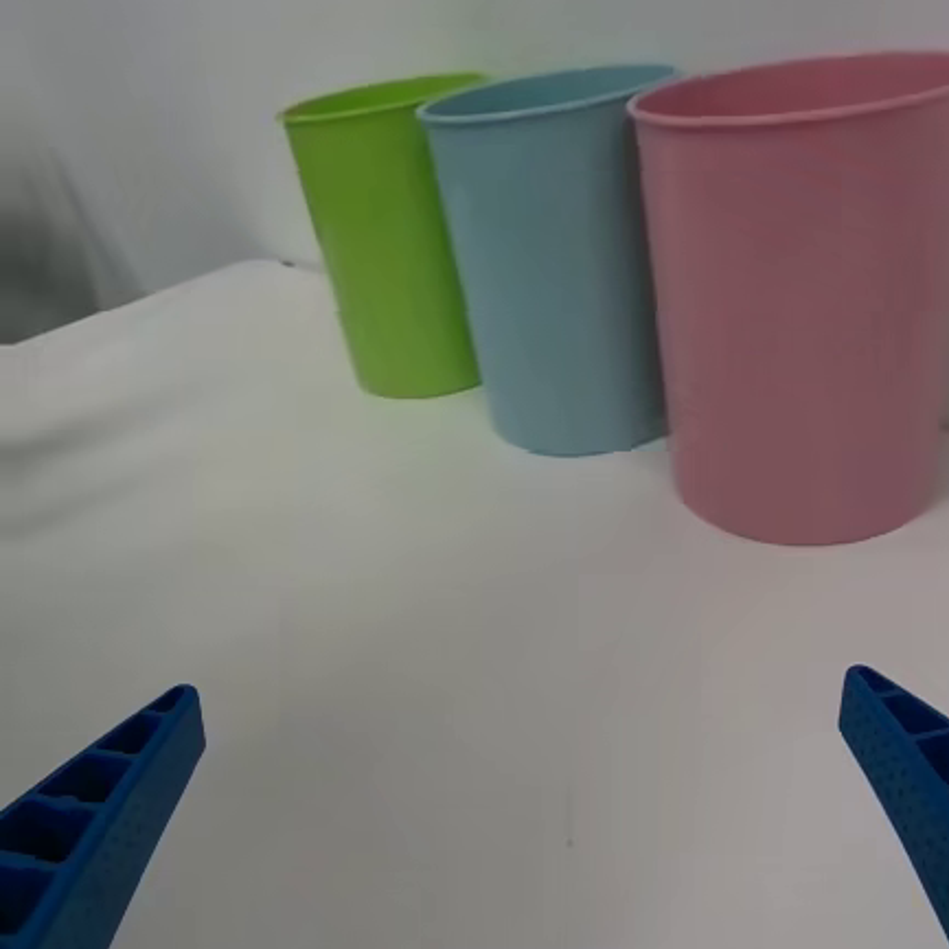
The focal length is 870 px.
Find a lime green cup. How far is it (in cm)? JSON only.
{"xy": [393, 235], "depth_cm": 62.0}
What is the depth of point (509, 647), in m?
0.43
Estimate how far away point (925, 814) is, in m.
0.11
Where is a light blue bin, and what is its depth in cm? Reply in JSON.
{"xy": [551, 257], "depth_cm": 50.7}
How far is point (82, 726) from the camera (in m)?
0.42
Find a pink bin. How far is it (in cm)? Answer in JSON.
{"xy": [814, 301], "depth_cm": 39.3}
